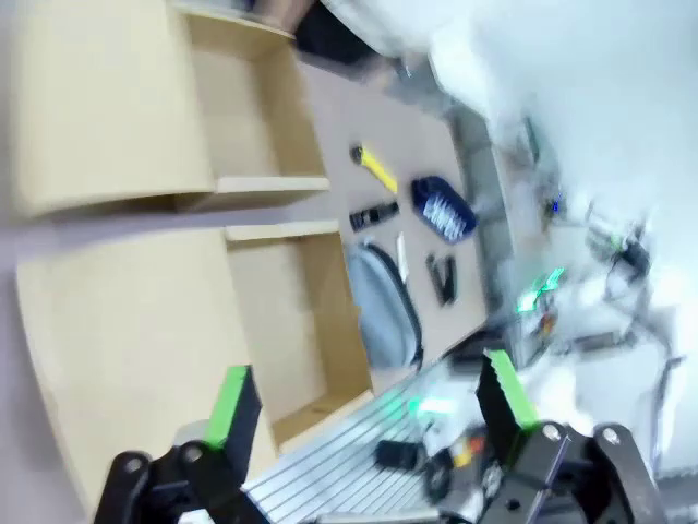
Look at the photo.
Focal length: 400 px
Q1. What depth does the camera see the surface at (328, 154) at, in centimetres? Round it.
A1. 66 centimetres

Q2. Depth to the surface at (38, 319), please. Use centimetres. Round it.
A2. 24 centimetres

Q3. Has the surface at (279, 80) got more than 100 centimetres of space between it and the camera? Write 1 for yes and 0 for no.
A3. 0

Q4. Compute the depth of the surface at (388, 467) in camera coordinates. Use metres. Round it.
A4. 0.84 metres

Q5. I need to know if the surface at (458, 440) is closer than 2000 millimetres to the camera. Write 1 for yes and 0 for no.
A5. 1

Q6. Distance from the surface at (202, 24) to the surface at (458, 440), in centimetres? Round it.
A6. 110 centimetres

